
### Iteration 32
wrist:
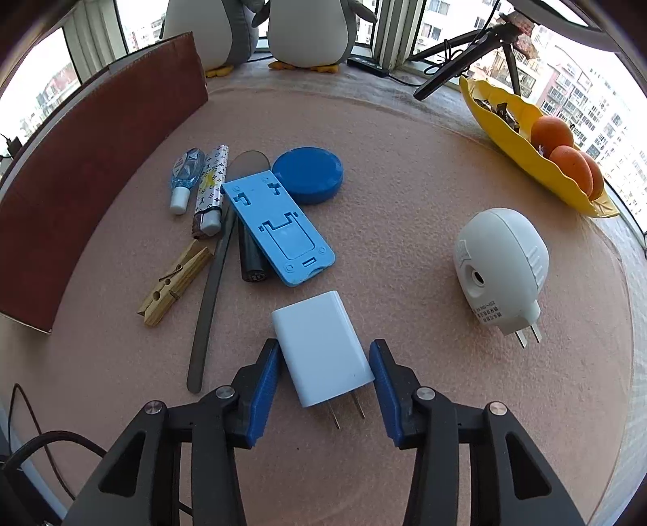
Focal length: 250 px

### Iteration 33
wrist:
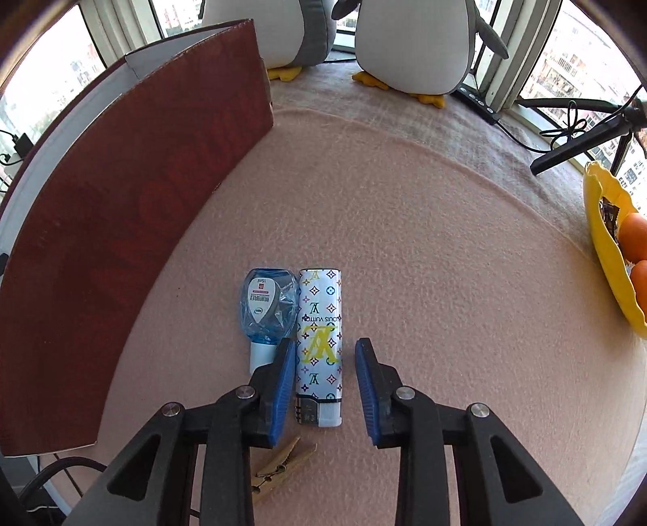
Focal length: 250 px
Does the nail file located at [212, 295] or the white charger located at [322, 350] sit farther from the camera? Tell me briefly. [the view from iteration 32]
The nail file sits farther back.
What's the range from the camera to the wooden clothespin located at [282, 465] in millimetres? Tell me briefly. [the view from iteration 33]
The camera is 99 millimetres from the wooden clothespin located at [282, 465].
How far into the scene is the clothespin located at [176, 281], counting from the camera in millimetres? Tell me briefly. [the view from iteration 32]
126 millimetres or so.
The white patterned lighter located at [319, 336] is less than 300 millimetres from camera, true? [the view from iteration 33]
yes
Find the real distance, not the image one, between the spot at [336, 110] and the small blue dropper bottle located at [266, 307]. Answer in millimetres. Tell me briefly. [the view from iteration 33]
Just about 188 millimetres.
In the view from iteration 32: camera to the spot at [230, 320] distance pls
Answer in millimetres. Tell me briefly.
The spot at [230, 320] sits about 131 millimetres away.
